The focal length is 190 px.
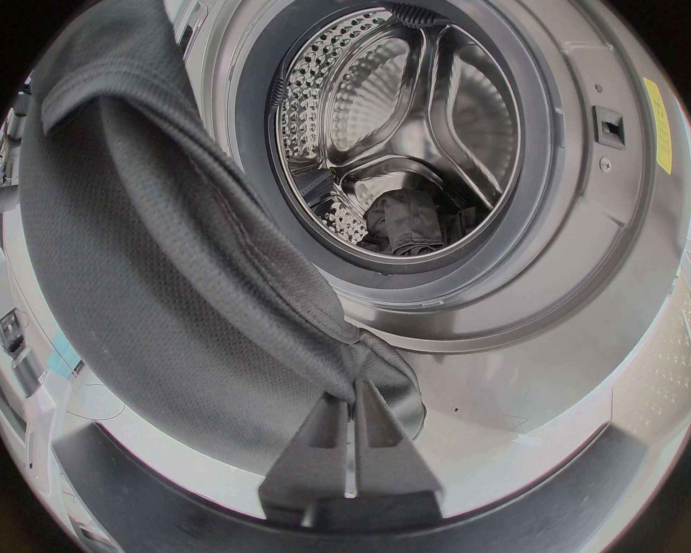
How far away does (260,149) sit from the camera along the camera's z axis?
214mm

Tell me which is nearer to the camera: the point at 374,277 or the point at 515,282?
the point at 515,282

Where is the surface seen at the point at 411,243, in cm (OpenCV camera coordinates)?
(9.7, -4.7, 26.2)

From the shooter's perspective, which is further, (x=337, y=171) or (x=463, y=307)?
(x=337, y=171)

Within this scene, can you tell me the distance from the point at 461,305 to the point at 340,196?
434 mm

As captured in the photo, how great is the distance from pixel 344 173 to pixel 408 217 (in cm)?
26.0

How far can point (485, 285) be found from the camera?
12.5cm

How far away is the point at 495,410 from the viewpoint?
202 millimetres

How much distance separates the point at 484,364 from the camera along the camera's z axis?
16.3 centimetres

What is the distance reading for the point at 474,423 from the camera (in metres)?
0.27

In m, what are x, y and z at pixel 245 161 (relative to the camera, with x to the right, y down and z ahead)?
(-0.132, -0.150, 0.204)

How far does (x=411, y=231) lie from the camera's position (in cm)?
27.4

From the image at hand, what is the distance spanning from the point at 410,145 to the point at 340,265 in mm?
291

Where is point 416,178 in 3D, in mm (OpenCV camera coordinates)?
(150, -205, 352)

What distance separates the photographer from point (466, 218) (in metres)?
0.25

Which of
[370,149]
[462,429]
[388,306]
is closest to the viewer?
[388,306]

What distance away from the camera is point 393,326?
0.22m

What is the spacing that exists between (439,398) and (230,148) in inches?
19.62

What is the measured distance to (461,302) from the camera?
147 mm

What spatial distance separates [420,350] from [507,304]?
4.78 inches

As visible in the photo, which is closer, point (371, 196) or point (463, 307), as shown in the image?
point (463, 307)

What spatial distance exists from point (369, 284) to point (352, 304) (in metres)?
0.04

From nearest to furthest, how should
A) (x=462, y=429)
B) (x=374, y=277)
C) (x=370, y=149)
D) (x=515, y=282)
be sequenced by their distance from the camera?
1. (x=515, y=282)
2. (x=374, y=277)
3. (x=462, y=429)
4. (x=370, y=149)
